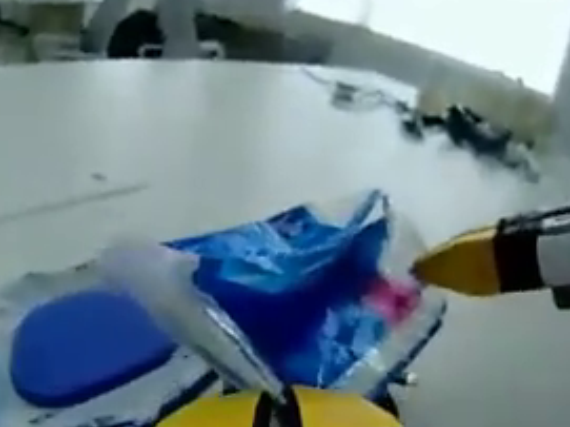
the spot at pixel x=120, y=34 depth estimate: 2.14 m.
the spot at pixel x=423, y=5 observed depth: 2.17 m.
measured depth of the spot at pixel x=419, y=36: 2.24 m.
